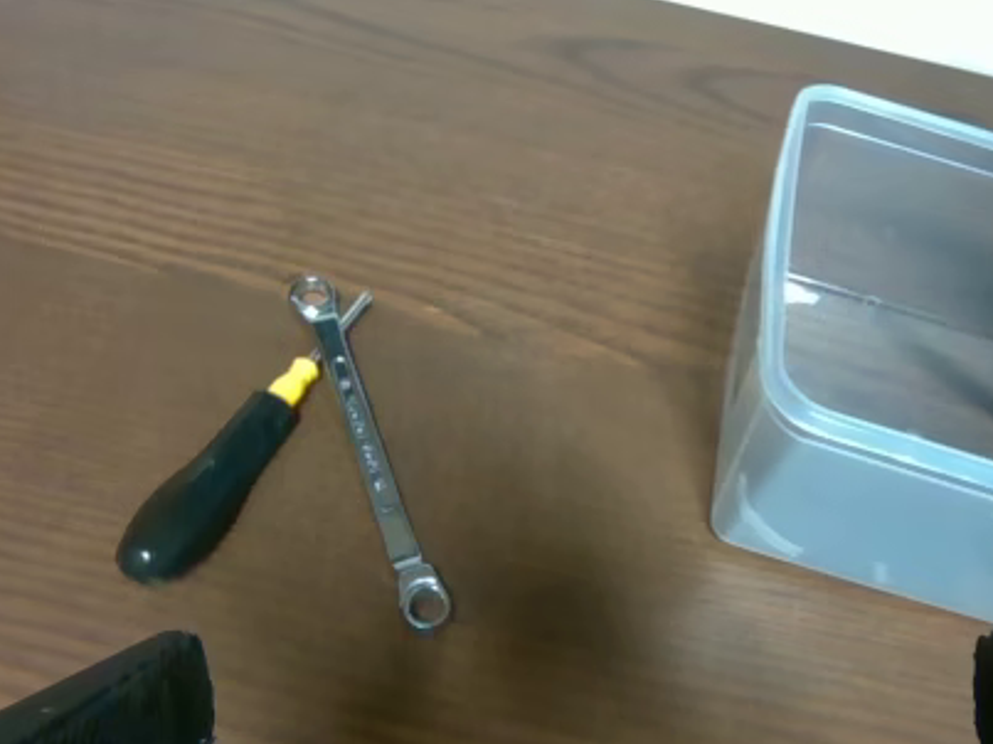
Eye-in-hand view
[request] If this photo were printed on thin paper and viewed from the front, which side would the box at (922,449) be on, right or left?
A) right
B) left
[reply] A)
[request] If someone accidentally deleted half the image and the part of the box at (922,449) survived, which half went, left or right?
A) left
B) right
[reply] A)
